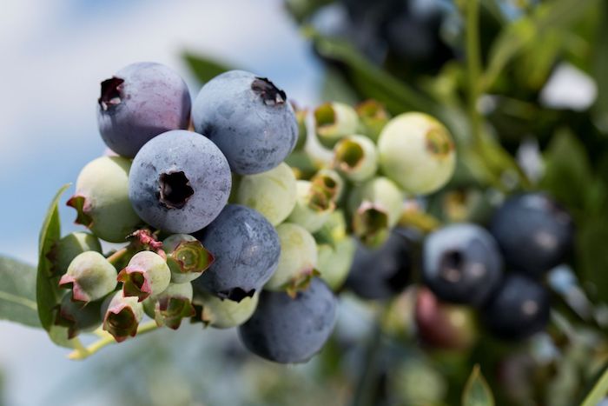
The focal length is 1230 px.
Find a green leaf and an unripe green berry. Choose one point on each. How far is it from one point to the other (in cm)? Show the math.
Green leaf: at (48, 278), depth ≈ 18.1 cm
Unripe green berry: at (105, 199), depth ≈ 17.7 cm
Gap across the image ≈ 1.5 cm
Depth gap = 18.1 - 17.7 = 0.4 cm
Total distance = √(gap across the image² + depth gap²) = √(1.5² + 0.4²) = 1.6 cm
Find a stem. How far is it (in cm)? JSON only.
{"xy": [107, 342], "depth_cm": 19.7}
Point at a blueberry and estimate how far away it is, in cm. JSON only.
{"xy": [247, 121], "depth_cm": 17.8}
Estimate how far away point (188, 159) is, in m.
0.169
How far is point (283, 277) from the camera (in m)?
0.188
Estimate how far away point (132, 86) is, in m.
0.179
